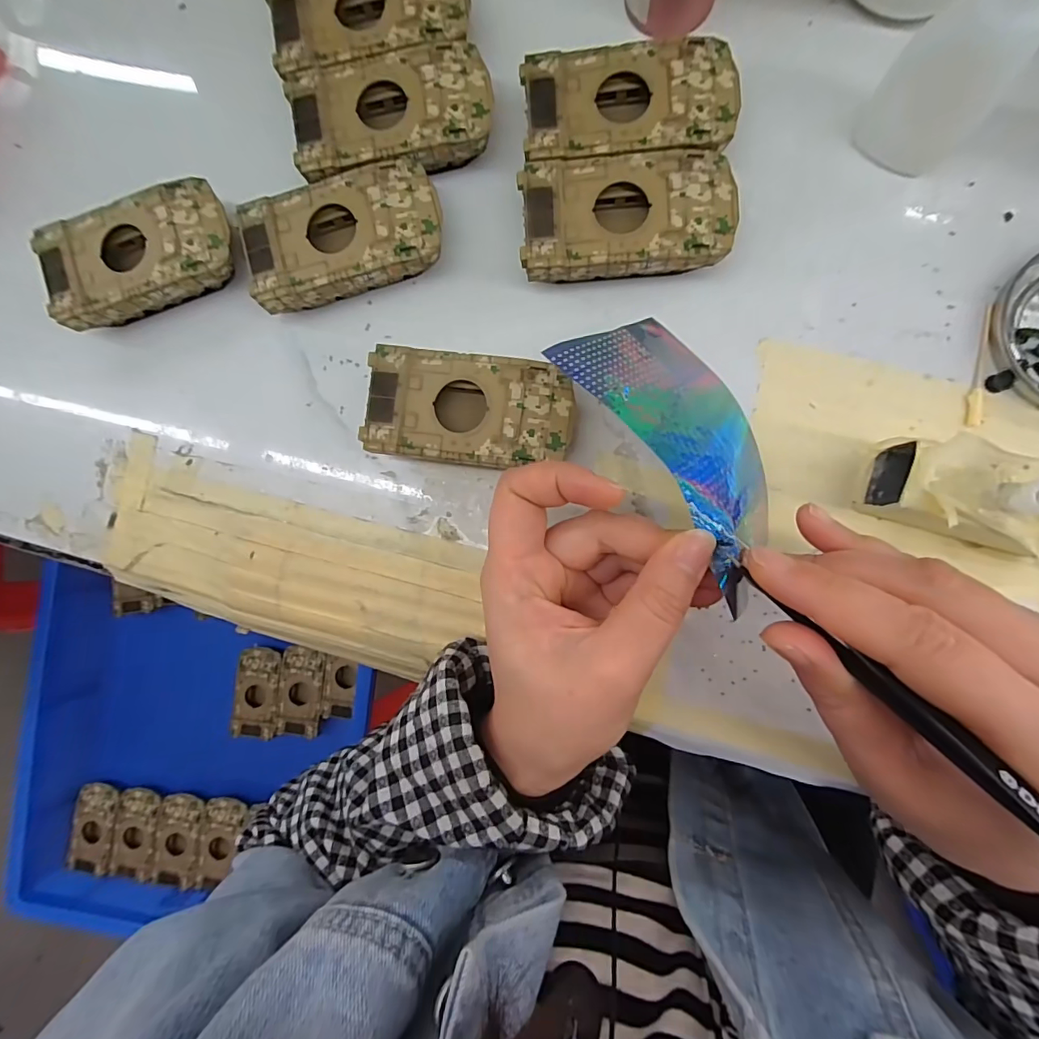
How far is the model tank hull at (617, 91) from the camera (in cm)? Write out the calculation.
Edge pixels: (525, 101), (740, 88)
Actual size: about 10.4 cm
Size in pixels = sqrt((740 - 525)^2 + (101 - 88)^2) = 215 px
Focal length: about 480 px
Distance from the camera = focal length * actual size / size in pixels = 480 * 10.4 / 215 = 23.2 cm
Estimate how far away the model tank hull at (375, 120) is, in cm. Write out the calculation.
Edge pixels: (294, 128), (493, 100)
Actual size: about 10.1 cm
Size in pixels = sqrt((493 - 294)^2 + (128 - 100)^2) = 201 px
Distance from the camera = focal length * actual size / size in pixels = 480 * 10.1 / 201 = 24.1 cm
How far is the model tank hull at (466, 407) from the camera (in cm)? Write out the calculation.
Edge pixels: (367, 396), (577, 420)
Actual size: about 10.3 cm
Size in pixels = sqrt((577 - 367)^2 + (420 - 396)^2) = 211 px
Distance from the camera = focal length * actual size / size in pixels = 480 * 10.3 / 211 = 23.4 cm
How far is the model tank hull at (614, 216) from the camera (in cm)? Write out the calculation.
Edge pixels: (523, 224), (738, 207)
Actual size: about 10.3 cm
Size in pixels = sqrt((738 - 523)^2 + (224 - 207)^2) = 216 px
Distance from the camera = focal length * actual size / size in pixels = 480 * 10.3 / 216 = 22.9 cm
